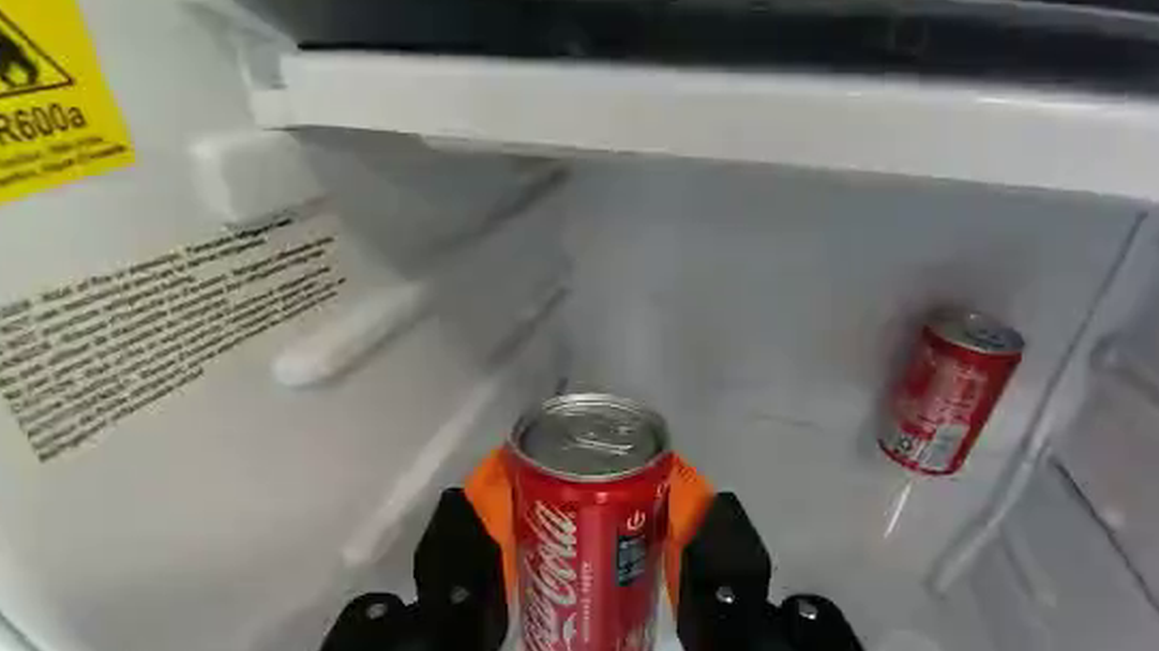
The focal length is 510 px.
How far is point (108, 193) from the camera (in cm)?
10.2
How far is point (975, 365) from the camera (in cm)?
31.4
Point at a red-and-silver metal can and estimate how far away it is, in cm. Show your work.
Position in the image: (965, 362)
Edges: (910, 467), (986, 315)
Span in the image = √((986 - 910)² + (467 - 315)²) = 170 px
True span ≈ 11.2 cm
Distance = focal length · true span / span in the image = 510 · 11.2 / 170 = 33.6 cm
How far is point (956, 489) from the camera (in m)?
0.42
